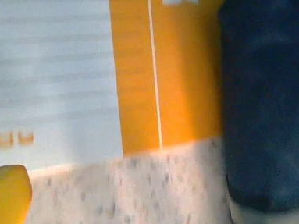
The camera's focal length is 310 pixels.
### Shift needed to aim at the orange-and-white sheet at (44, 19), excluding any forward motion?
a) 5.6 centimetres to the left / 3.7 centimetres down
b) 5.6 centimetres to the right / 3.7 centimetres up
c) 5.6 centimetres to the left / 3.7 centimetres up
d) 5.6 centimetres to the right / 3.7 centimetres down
c

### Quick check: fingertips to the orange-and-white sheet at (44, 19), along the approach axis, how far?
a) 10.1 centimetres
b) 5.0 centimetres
b

